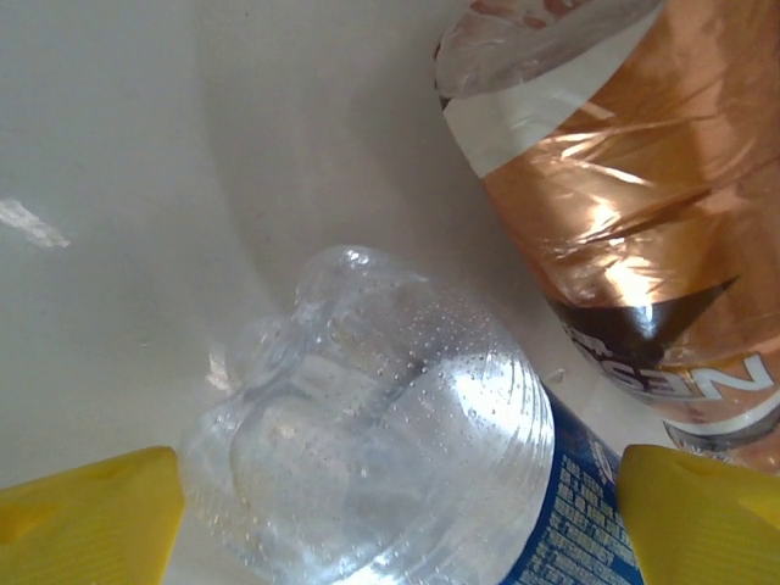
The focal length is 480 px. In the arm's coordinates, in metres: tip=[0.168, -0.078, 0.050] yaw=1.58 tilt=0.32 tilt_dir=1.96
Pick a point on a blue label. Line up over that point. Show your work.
Blue label: at (578, 545)
Where the gripper would land: (356, 381)
Gap right in the image ≈ 0.028 m
Gap up in the image ≈ -0.008 m
Image right, in the arm's axes = (cos(yaw), sin(yaw)) = (cos(1.58), sin(1.58)) = (-0.009, 1.000)
Image up, in the arm's axes = (-sin(yaw), cos(yaw)) = (-1.000, -0.009)
Move = gap right × image right + gap up × image up = 0.028 × (-0.009, 1.000) + (-0.008) × (-1.000, -0.009) = (0.008, 0.028) m
Target = tip + move = (0.168, -0.078) + (0.008, 0.028) = (0.176, -0.050) m
Distance to move = √(0.008² + 0.028²) = 0.029 m
Lined up before moving (within 0.02 m)? 0.029 ≥ 0.02, so no
